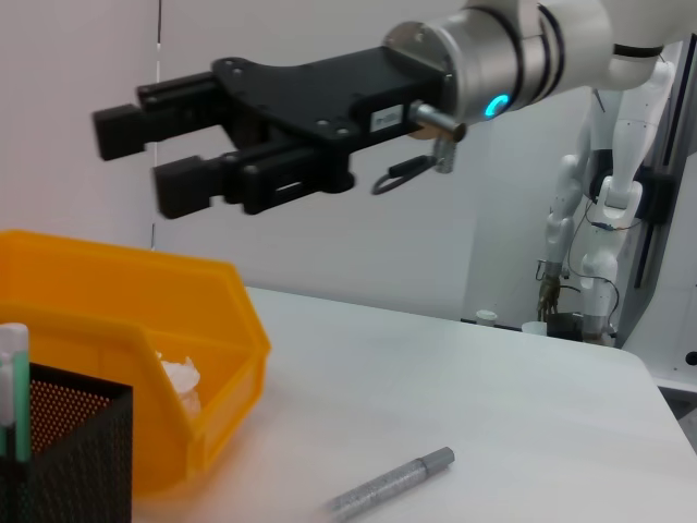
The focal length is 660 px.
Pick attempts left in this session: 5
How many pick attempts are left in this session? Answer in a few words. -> 5 pick attempts
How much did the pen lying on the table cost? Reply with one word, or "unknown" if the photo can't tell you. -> Unknown
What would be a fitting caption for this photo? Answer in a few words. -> Robot arm above a white table
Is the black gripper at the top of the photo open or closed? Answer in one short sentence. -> The gripper is open.
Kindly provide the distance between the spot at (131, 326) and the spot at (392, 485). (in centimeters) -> 19.5 centimeters.
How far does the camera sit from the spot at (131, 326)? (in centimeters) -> 36.2 centimeters.
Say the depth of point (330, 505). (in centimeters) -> 40.5 centimeters.
